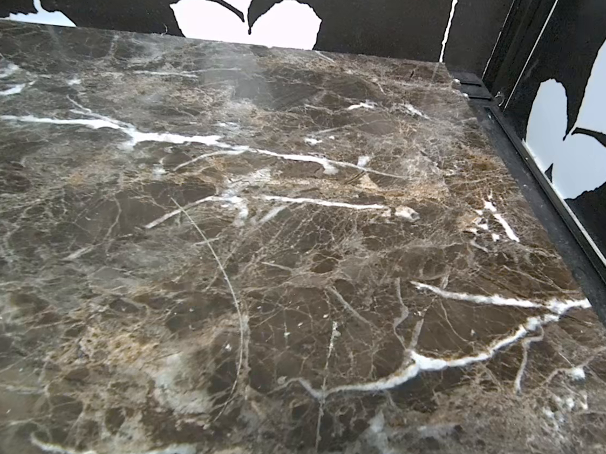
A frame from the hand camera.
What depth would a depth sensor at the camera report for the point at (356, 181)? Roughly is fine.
10 inches.
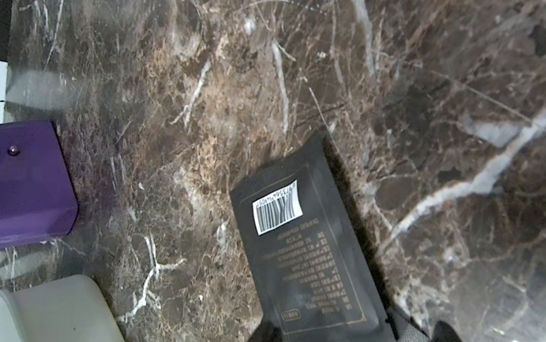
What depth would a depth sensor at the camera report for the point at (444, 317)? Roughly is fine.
5 inches.
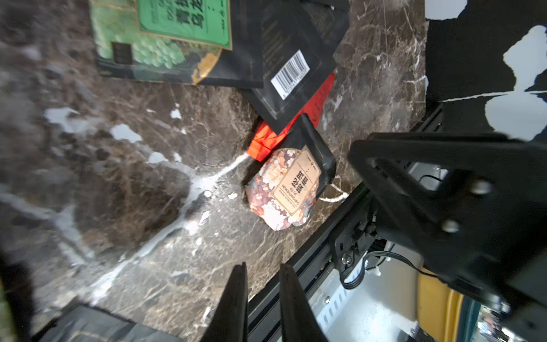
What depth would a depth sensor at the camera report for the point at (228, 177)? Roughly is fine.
6 inches.
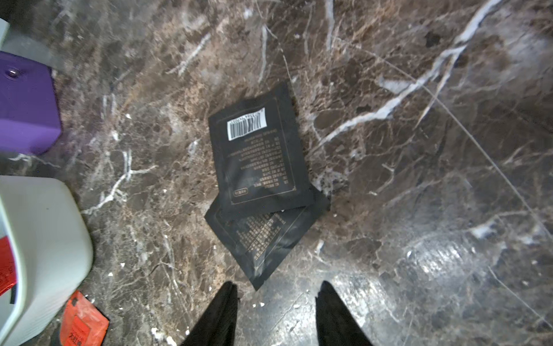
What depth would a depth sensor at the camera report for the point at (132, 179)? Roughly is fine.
9 inches.
